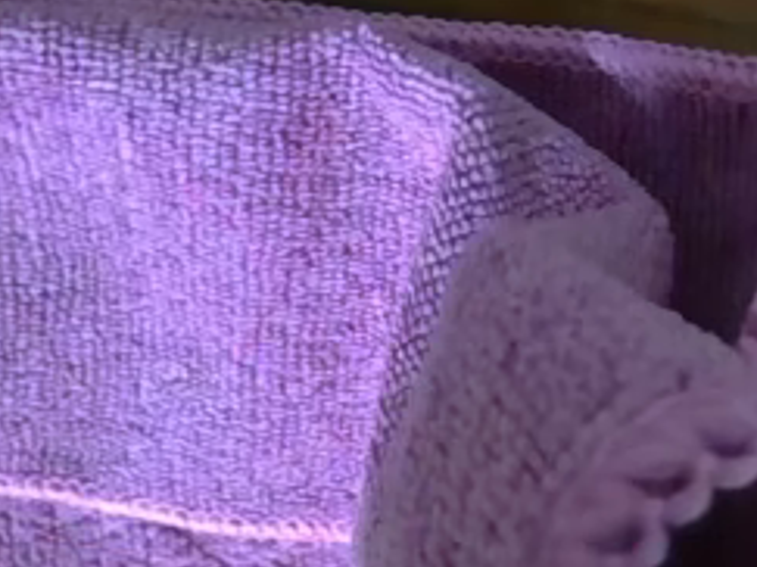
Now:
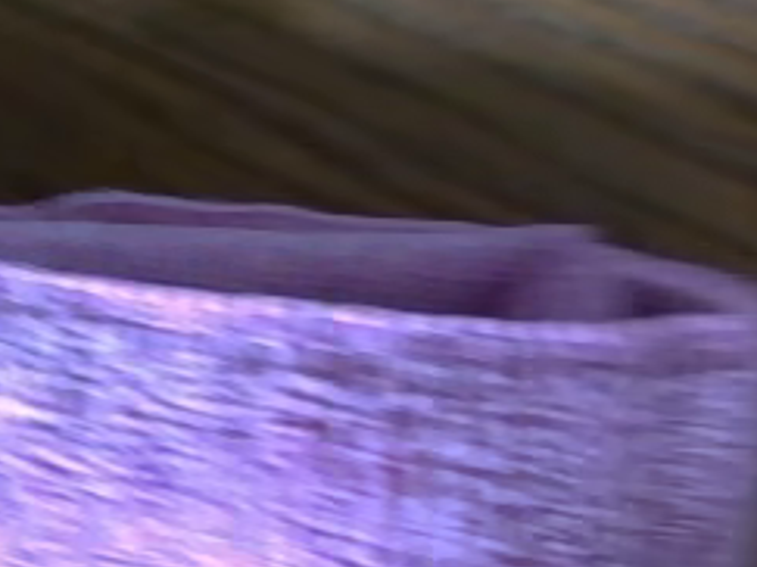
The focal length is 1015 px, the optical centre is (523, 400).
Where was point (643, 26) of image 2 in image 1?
out of view
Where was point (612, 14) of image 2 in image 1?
out of view
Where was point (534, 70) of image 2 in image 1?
out of view
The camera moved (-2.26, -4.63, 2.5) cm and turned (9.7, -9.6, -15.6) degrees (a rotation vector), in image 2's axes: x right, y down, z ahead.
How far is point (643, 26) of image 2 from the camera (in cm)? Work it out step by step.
In image 1: out of view, so can't triangulate
Estimated depth ~ 11.7 cm
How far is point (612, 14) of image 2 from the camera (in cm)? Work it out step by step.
In image 1: out of view, so can't triangulate
Estimated depth ~ 11.8 cm
